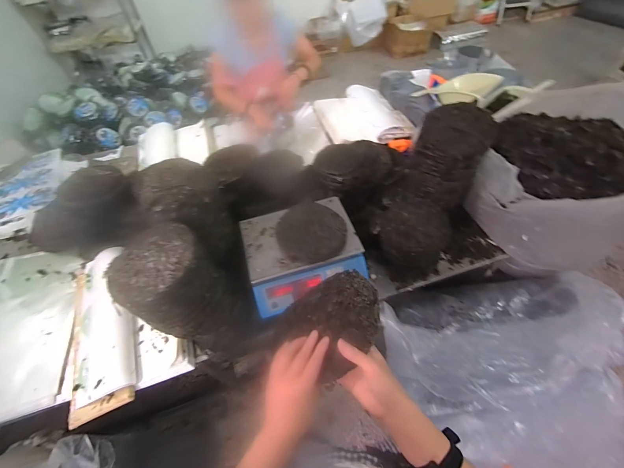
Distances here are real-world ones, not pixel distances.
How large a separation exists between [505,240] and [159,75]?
8.638ft

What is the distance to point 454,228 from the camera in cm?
105.5

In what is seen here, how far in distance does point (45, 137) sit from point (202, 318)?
203.5 cm

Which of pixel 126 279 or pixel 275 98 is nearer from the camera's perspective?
pixel 126 279

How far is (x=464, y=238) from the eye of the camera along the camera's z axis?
104.0cm

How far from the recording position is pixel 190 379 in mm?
1359

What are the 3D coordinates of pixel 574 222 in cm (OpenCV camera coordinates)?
(74.5, -3.2, 78.7)

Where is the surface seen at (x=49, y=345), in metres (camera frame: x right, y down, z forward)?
(-0.808, 0.343, 0.855)

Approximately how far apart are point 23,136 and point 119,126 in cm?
56.2

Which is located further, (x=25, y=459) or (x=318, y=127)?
(x=318, y=127)

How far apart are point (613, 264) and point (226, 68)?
8.480 ft

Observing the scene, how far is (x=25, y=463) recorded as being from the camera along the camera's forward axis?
0.809m

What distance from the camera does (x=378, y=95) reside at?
5.037 feet

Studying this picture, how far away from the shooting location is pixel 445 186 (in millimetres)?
860

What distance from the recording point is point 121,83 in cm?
221.9

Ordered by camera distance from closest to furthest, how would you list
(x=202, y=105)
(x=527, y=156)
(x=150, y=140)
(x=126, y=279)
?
(x=126, y=279) → (x=527, y=156) → (x=150, y=140) → (x=202, y=105)

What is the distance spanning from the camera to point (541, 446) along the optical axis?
2.987 ft

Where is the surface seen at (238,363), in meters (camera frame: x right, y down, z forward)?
(-0.358, 0.632, 1.359)

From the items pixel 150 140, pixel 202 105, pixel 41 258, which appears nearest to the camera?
pixel 41 258

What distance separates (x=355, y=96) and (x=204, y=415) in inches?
73.13

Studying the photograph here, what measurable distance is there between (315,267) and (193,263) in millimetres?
325

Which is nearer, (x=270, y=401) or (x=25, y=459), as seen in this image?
(x=270, y=401)

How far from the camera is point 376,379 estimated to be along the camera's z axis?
38.7 cm
